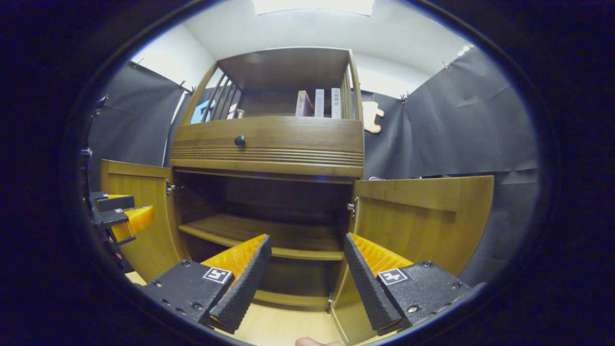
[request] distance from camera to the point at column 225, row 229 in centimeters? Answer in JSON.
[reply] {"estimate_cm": 42.9}
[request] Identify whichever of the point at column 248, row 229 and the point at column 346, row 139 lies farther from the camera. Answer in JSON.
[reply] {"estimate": "point at column 248, row 229"}
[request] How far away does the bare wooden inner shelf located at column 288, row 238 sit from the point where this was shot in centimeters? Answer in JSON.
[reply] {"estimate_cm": 44.5}
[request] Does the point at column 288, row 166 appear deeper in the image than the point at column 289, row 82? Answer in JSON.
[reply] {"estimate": false}
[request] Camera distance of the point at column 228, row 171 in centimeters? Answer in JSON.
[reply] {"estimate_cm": 33.3}
